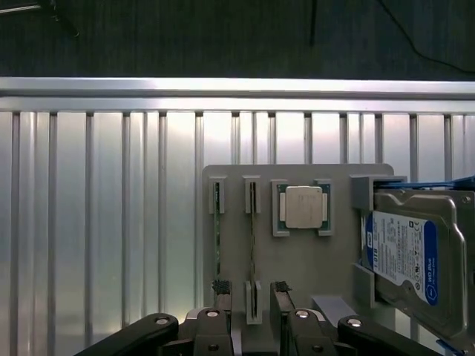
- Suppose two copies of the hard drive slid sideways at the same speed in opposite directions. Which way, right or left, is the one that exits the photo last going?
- Left
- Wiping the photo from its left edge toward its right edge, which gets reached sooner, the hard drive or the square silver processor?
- The square silver processor
